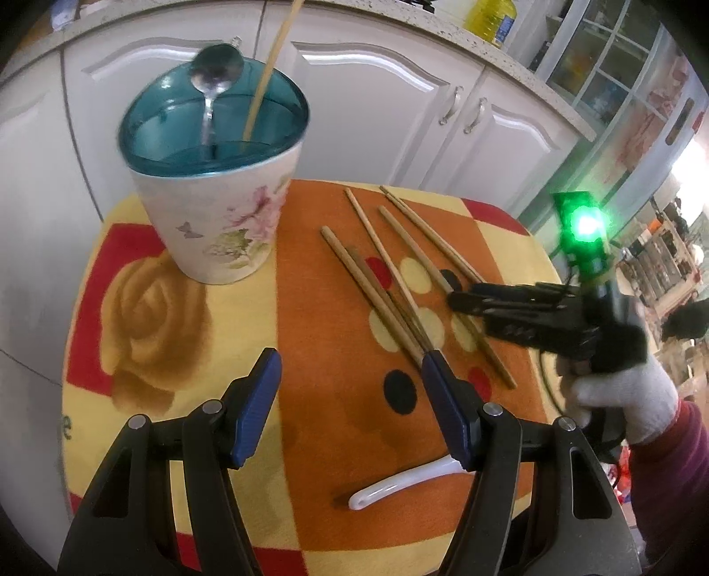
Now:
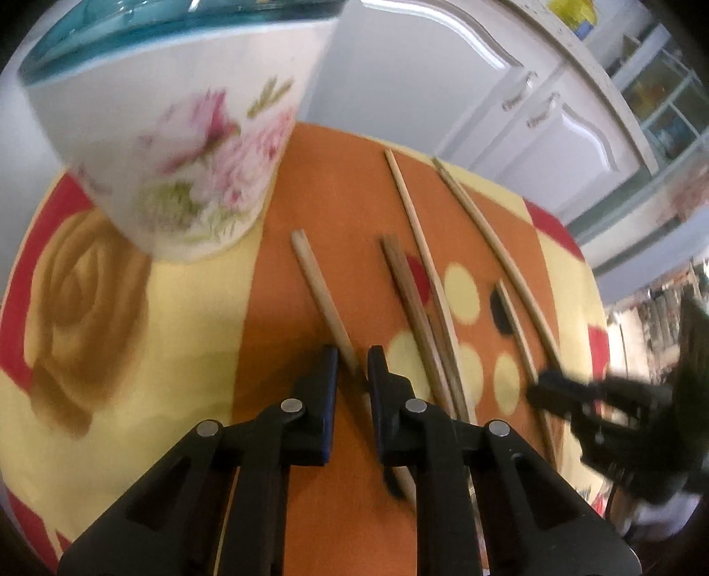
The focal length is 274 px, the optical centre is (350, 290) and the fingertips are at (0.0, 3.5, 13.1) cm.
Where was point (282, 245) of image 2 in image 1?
[290, 263]
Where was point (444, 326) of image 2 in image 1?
[406, 299]
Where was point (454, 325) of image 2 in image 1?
[413, 297]
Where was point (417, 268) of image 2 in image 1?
[379, 264]
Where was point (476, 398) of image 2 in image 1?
[441, 343]
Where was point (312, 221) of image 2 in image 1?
[304, 245]
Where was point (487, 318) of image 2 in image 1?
[438, 288]
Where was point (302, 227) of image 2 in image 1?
[299, 250]
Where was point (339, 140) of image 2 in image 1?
[314, 186]
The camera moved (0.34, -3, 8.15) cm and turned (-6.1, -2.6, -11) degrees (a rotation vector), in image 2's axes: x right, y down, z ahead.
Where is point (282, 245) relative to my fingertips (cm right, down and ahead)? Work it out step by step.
Same point in image 1: (290, 263)
Lens distortion: small
Corrected for the turn = (290, 263) rotated by (6.1, 2.6, 11) degrees = (311, 224)
Parallax in x = 311 − 282 = 29 px
Pixels from centre = 311 − 350 = -39 px
Depth = (focal length × move right − pixels from centre × move ahead) / parallax = (274 × 0.34 − (-39) × 8.15) / 29 = (93.16 − (-317.85)) / 29 = 411.01 / 29 = 14.2 cm
Right of the camera ≈ -3.7 cm
Down from the camera ≈ -2.4 cm
Offset = (right, down, depth) − fingertips = (-3.7, -2.4, 14.2) − (0.0, 3.5, 13.1) = (-3.7, -5.9, 1.1) cm
If I closed now, would that point be between the fingertips? no
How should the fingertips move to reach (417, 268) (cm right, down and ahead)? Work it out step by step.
Same point in image 1: (379, 264)
Lens distortion: small
Corrected for the turn = (379, 264) rotated by (6.1, 2.6, 11) degrees = (399, 241)
Parallax in y = 241 − 268 = -27 px
Pixels from centre = 241 − 290 = -49 px
Depth = (focal length × move down − pixels from centre × move ahead) / parallax = (274 × (-3) − (-49) × 8.15) / (-27) = (-822 − (-399.35)) / (-27) = -422.65 / (-27) = 15.7 cm
Right of the camera = (x − centre x) × depth / focal length = (417 − 350) × 15.7 / 274 = 3.8 cm
Down from the camera = (y − centre y) × depth / focal length = (268 − 290) × 15.7 / 274 = -1.3 cm
Offset = (right, down, depth) − fingertips = (3.8, -1.3, 15.7) − (0.0, 3.5, 13.1) = (3.8, -4.8, 2.6) cm
If I closed now, would that point be between the fingertips? no
